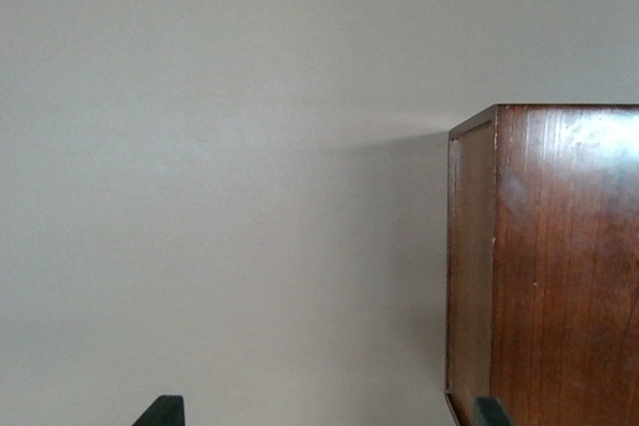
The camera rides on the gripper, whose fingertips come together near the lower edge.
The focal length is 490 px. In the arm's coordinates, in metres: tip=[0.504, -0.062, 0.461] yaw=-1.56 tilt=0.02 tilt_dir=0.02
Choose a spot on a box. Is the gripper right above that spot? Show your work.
Box: pixel (623, 296)
Spot straight below the gripper: (351, 262)
Error right in the image ≈ 0.237 m
Error up in the image ≈ -0.010 m
Image right, in the arm's axes = (cos(yaw), sin(yaw)) = (cos(-1.56), sin(-1.56)) = (0.011, -1.000)
Image up, in the arm's axes = (-sin(yaw), cos(yaw)) = (1.000, 0.011)
Move = error right * image right + error up * image up = 0.237 * (0.011, -1.000) + (-0.010) * (1.000, 0.011) = (-0.007, -0.237) m
Target = tip + move = (0.504, -0.062) + (-0.007, -0.237) = (0.497, -0.299) m
Distance to move = sqrt((-0.007)^2 + (-0.237)^2) = 0.237 m
Lined up (within 0.02 m)? 0.237 >= 0.02, so no
